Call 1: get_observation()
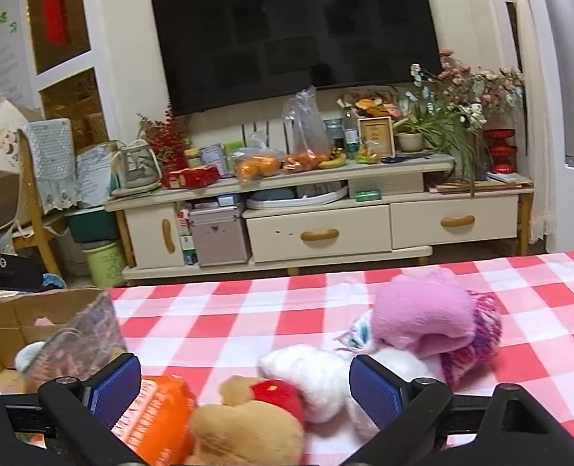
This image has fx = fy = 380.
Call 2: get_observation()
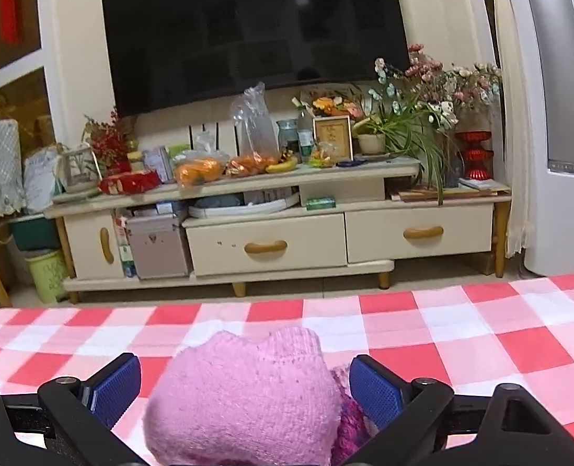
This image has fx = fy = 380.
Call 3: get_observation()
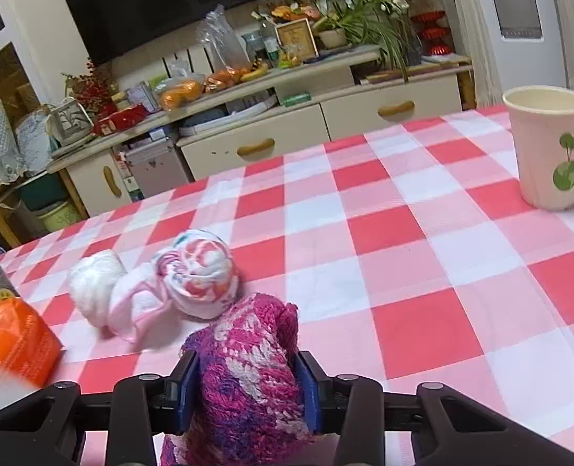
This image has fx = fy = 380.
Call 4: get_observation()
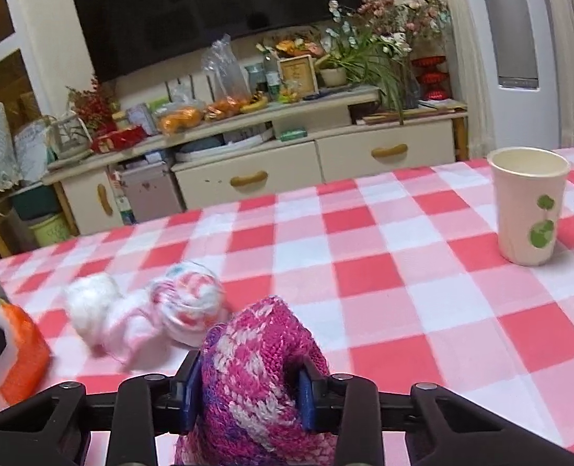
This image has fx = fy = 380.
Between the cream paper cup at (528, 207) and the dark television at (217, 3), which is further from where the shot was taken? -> The dark television.
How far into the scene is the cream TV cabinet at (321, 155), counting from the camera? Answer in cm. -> Approx. 138.8 centimetres.
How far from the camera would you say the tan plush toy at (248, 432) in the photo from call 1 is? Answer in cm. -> Approx. 18.7 centimetres.
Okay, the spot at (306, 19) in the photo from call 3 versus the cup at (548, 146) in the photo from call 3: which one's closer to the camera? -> The cup at (548, 146) in the photo from call 3.
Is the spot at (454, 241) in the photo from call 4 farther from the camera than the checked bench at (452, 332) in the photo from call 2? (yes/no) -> Yes.
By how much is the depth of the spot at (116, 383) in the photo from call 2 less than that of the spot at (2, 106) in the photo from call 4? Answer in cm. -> 149.5 centimetres.
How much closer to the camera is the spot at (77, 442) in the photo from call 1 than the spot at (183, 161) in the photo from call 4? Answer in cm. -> 137.8 centimetres.
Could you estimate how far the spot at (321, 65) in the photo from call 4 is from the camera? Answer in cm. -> Approx. 143.9 centimetres.
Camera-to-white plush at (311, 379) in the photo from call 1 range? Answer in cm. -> Approx. 26.0 centimetres.
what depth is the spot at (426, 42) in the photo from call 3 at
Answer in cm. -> Approx. 137.7 centimetres.
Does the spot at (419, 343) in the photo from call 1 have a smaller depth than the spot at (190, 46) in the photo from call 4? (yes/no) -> Yes.
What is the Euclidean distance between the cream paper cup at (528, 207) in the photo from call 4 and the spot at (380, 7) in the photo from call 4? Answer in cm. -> Approx. 145.3 centimetres.
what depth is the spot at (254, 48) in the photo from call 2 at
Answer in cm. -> Approx. 135.1 centimetres.
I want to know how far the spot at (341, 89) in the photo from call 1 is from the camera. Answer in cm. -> Approx. 154.6 centimetres.
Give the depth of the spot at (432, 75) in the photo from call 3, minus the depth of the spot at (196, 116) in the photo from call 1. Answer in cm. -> -41.8 centimetres.
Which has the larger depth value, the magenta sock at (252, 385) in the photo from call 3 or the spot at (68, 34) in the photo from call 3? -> The spot at (68, 34) in the photo from call 3.
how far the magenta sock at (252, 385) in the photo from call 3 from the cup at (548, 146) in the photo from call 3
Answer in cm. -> Approx. 23.5 centimetres.
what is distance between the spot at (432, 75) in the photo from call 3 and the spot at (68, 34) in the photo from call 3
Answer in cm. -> Approx. 154.6 centimetres.
